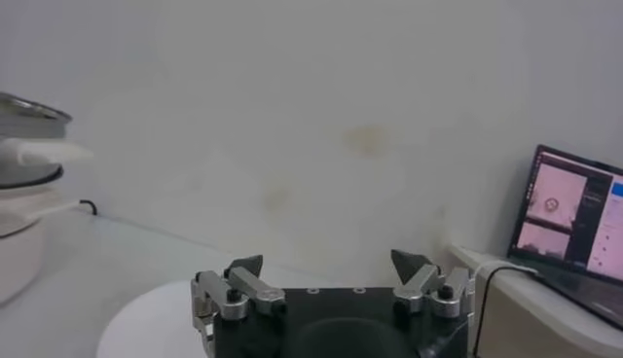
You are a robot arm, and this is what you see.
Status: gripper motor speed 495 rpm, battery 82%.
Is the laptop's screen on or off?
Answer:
On
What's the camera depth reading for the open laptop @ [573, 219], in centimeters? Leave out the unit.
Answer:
67.6
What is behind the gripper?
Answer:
There is a pale wall with a few yellowish stains.
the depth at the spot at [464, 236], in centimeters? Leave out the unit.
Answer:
71.7
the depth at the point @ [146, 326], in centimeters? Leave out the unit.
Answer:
38.0
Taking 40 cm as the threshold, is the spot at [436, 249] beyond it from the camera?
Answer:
Yes
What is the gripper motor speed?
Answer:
The gripper motor speed is 495 rpm.
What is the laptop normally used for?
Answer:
Computer work
